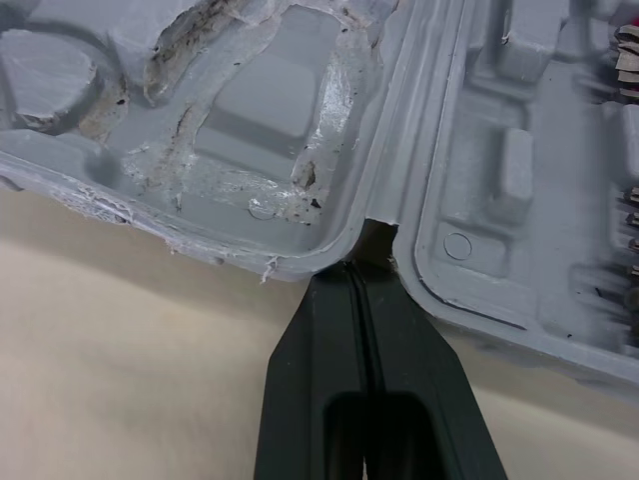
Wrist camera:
> Where along the depth axis is pixel (41, 375), counting from the camera?
A. 5 centimeters
B. 3 centimeters
C. 10 centimeters
D. 19 centimeters
C
> Tell me if pixel (464, 295) is farther away than pixel (190, 291).
A. Yes
B. No
B
> In this picture, how far from the camera is pixel (346, 337)?
A. 14 centimeters
B. 6 centimeters
C. 30 centimeters
B
> Find the distance between pixel (169, 227) and the camera.
A. 8 centimeters
B. 17 centimeters
C. 81 centimeters
D. 37 centimeters
A
